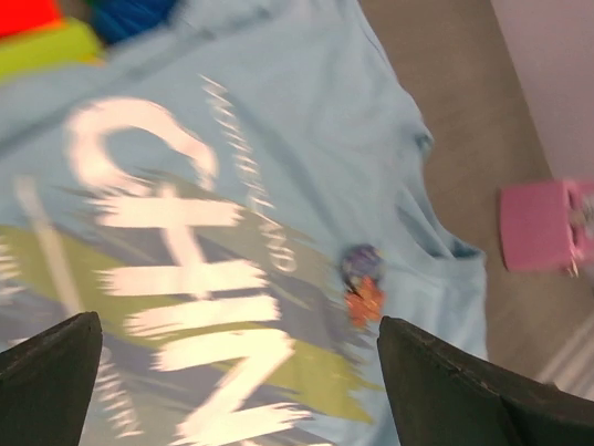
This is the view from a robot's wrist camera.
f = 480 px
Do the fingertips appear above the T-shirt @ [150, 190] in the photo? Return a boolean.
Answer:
false
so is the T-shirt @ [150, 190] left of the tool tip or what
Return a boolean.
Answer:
true
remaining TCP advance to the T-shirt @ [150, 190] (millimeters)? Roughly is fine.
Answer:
166
